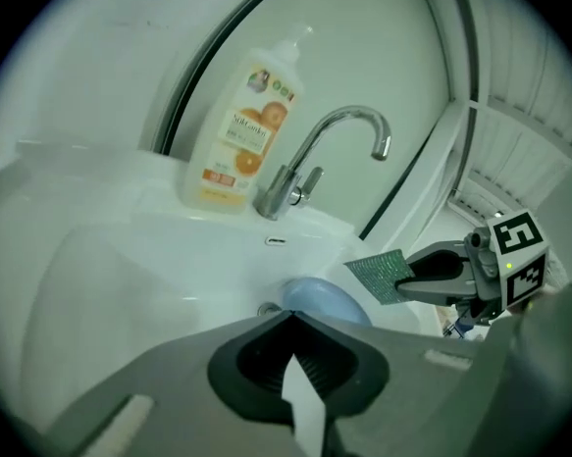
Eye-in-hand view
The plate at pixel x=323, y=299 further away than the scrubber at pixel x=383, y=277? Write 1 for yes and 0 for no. 1
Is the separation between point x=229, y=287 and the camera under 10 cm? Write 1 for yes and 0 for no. 0
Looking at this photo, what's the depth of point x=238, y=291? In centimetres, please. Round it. 27 cm
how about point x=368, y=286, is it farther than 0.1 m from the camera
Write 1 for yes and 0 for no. 1
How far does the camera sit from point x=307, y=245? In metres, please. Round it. 0.35 m
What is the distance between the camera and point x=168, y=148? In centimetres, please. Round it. 28 cm
